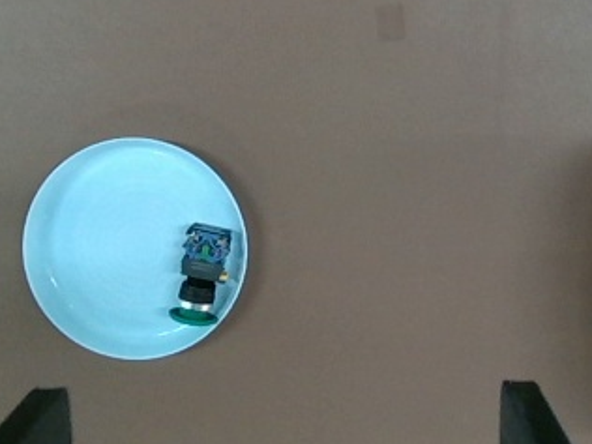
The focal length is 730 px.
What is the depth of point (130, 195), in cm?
60.5
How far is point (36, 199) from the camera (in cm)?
59.0
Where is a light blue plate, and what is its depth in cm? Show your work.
Pixel: (111, 216)
Endpoints: (23, 249), (246, 249)
Size in the image = 246 - 23 = 223 px
Actual size: about 18.3 cm
Depth = focal length * actual size / size in the image = 730 * 18.3 / 223 = 59.9 cm
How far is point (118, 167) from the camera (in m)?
0.60
